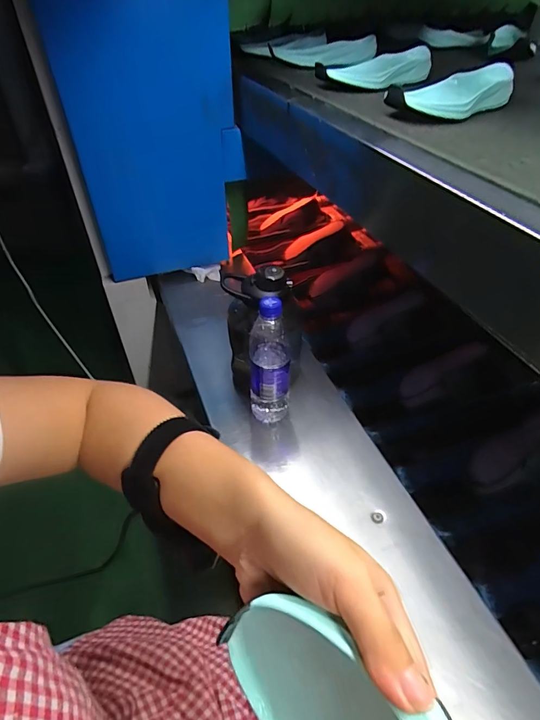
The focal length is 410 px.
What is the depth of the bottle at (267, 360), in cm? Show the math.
Opposite edges: (267, 297), (271, 424)
Physical size ≈ 19.8 cm
Apparent size = √((271 - 267)² + (424 - 297)²) = 127 px
Depth = focal length · physical size / apparent size = 410 · 19.8 / 127 = 63.9 cm
